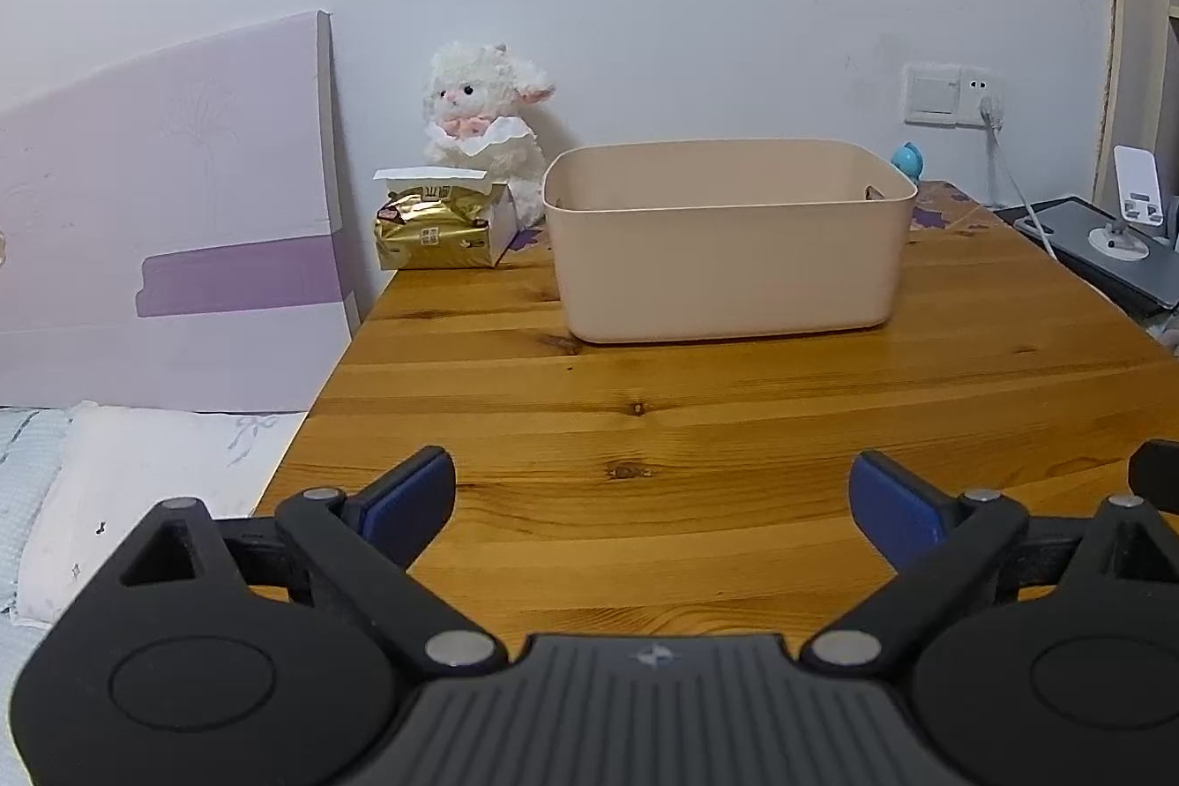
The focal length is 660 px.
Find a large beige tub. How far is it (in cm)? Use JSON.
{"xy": [670, 238], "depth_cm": 47.2}
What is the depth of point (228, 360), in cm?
82.8
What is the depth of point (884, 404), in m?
0.445
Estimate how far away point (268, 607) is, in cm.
5.9
